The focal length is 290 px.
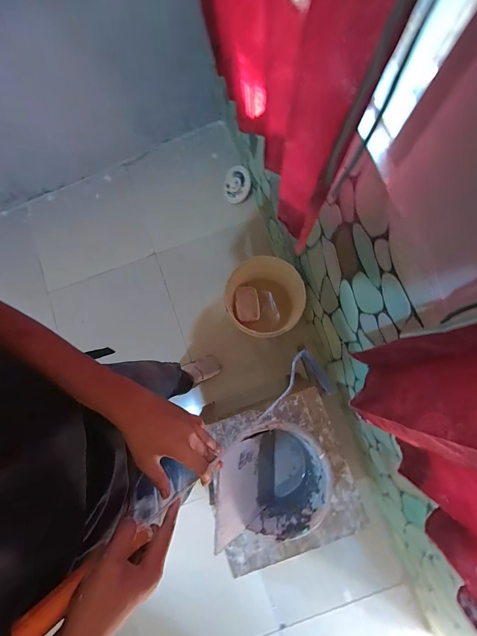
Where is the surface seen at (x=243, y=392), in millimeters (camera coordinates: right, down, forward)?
(25, 363, 1407)

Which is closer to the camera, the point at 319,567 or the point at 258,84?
the point at 258,84

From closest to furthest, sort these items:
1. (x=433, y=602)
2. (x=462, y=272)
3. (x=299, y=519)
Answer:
(x=462, y=272) < (x=299, y=519) < (x=433, y=602)

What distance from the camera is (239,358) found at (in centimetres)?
145.1

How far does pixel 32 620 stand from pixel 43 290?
155.4cm

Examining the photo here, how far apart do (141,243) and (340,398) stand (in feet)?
4.404

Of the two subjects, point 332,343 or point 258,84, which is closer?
point 258,84

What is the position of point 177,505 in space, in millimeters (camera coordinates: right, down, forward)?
(-81, 250, 385)

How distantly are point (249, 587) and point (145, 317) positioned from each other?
1432 millimetres

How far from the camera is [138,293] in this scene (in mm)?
1554

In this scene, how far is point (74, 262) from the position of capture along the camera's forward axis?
1.570 meters

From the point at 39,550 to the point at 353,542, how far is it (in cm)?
167.0

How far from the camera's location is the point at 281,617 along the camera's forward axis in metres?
1.272

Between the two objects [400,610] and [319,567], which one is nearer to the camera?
[400,610]

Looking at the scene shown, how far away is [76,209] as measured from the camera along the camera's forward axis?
64.32 inches

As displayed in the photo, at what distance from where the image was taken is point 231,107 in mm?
1621

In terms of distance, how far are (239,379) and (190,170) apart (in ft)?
3.922

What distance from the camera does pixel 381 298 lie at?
2.163 ft

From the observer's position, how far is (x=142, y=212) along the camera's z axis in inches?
65.66

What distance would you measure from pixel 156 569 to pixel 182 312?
1.248m

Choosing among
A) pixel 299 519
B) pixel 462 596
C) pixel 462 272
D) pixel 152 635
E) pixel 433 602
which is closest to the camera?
pixel 462 272

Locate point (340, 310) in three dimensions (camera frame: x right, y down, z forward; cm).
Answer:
(33.4, -2.3, 94.4)

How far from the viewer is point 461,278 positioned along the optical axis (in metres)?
0.448
